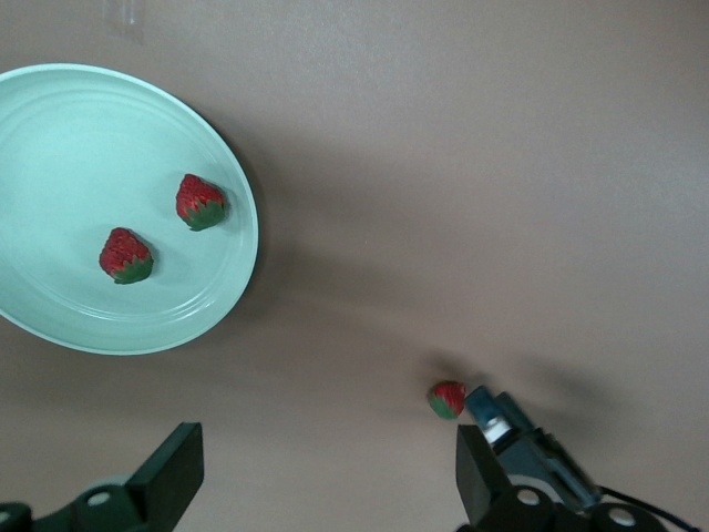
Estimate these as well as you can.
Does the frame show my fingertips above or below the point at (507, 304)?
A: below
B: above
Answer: A
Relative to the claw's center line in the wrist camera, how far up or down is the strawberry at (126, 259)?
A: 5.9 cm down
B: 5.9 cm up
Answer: B
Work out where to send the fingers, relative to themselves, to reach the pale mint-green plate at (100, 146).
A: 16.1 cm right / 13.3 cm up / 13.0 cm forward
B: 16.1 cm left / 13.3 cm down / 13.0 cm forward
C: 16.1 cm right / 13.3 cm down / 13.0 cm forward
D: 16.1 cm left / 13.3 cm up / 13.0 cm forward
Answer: D
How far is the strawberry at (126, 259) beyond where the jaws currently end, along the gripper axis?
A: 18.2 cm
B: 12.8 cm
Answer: B
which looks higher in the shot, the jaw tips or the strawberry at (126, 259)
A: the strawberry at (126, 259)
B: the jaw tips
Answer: A
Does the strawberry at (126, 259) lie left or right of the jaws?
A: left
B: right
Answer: A
